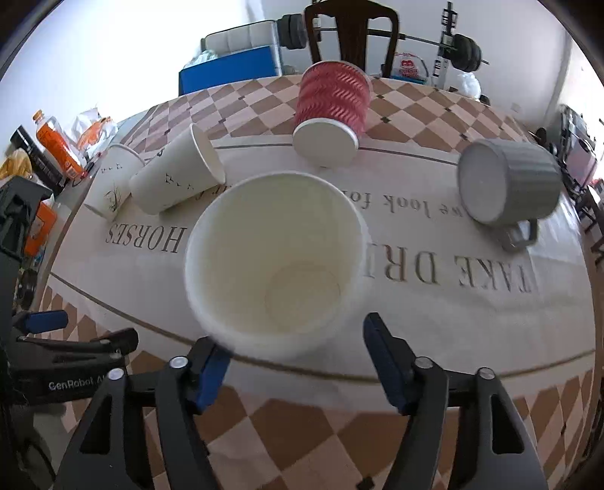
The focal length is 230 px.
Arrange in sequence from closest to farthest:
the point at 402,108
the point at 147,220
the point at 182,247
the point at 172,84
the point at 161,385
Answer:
the point at 161,385 < the point at 182,247 < the point at 147,220 < the point at 402,108 < the point at 172,84

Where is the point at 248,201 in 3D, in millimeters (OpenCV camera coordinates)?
(-25, -27, 111)

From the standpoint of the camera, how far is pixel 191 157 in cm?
17.8

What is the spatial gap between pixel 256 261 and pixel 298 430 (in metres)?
0.117

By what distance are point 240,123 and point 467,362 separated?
0.388m

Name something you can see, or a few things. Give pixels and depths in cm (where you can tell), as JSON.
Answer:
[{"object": "white paper cup", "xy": [275, 259], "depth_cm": 14.5}, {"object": "grey ribbed mug", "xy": [506, 181]}, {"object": "chair", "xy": [350, 34]}, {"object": "red ribbed cup", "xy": [332, 112], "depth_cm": 17.4}]

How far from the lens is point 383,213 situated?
7.64 inches

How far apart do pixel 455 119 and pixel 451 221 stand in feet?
0.754

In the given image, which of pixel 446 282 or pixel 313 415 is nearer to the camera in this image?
pixel 313 415

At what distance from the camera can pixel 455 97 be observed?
0.301 m

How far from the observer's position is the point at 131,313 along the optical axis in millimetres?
178

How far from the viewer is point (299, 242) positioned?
0.138 meters

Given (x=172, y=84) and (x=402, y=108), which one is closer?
(x=402, y=108)

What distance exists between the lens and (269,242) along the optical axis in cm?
13.3

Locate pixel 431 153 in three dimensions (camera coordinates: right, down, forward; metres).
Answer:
(0.158, -0.122, 0.226)

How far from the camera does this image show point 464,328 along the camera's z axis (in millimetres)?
140

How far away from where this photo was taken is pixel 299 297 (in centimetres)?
15.6

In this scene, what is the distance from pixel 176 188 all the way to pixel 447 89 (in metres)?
2.213
